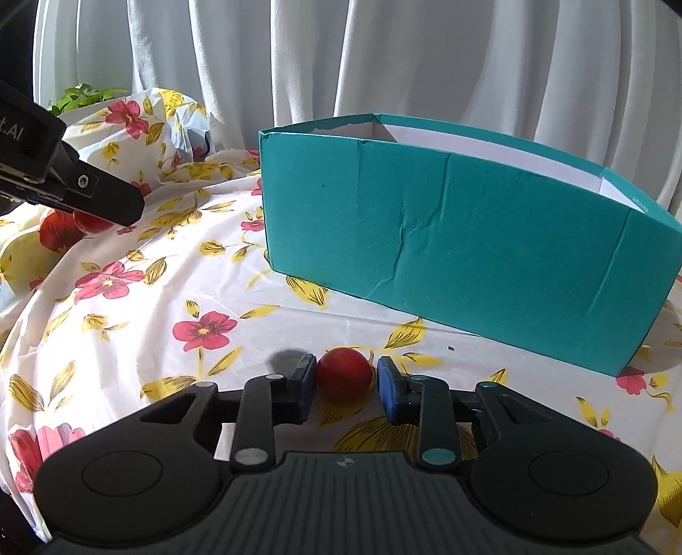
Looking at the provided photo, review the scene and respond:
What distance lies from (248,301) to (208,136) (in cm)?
48.8

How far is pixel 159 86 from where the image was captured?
482 mm

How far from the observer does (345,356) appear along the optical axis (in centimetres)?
13.5

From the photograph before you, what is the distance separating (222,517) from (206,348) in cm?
15.7

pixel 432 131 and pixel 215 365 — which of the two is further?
pixel 432 131

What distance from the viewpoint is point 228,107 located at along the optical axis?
48.6cm

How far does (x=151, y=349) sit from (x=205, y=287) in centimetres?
7.2

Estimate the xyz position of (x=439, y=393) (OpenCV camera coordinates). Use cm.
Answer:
(2.7, 3.0, 8.5)

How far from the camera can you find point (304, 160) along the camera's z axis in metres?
0.184

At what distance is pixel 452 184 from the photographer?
0.496 ft

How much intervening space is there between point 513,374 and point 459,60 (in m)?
0.475

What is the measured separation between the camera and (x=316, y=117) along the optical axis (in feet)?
1.592

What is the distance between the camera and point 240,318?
0.671ft

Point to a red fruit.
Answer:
(92, 223)

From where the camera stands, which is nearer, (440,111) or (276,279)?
(276,279)

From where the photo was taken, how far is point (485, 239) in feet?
0.520

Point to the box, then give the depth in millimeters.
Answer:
(447, 239), 170 millimeters

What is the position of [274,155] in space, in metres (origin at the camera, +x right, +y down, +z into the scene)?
(-0.046, -0.087, 0.192)

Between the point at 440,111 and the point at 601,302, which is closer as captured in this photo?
the point at 601,302
